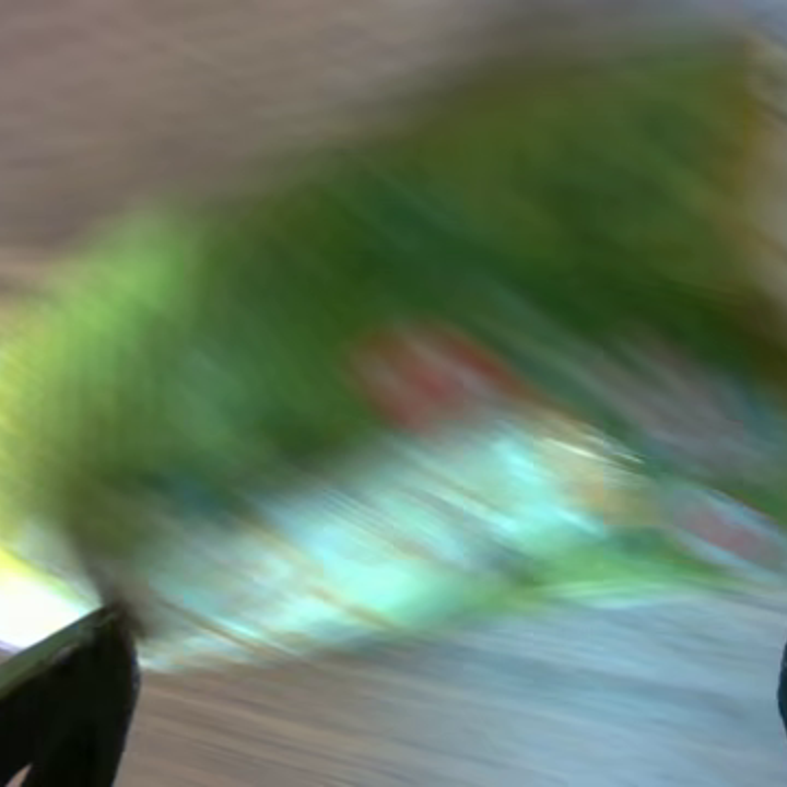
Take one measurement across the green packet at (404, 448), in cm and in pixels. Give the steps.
Physical size: about 8.8 cm
Edges: (356, 142), (433, 627)
Apparent size = sqrt((433 - 356)^2 + (627 - 142)^2) = 491 px
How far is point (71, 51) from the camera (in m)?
0.124
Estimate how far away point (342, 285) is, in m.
0.116
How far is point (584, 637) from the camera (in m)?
0.130
